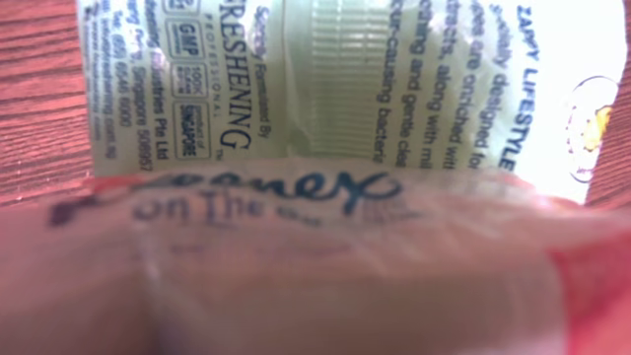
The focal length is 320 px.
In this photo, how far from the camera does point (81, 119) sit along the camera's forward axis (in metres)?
0.14

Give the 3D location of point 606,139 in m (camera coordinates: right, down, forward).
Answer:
(0.174, -0.023, 0.190)

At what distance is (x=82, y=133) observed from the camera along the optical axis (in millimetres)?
137

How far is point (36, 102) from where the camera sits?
0.13m

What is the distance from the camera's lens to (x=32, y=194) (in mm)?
135

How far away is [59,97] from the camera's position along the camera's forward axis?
13.4 cm

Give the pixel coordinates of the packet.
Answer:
(326, 117)

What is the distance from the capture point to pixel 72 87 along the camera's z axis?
134 mm

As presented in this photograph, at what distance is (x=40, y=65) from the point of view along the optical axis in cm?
13.2

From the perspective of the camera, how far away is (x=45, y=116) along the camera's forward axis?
134 millimetres
